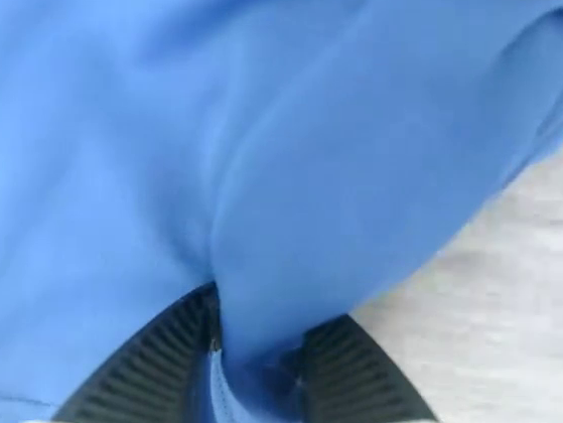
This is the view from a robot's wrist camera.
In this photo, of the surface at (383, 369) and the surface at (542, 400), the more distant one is the surface at (542, 400).
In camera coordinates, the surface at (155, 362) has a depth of 95 mm.
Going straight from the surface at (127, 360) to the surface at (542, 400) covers 162 mm.
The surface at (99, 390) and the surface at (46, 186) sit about 84 mm from each other.
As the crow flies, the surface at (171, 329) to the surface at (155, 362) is 12 mm.
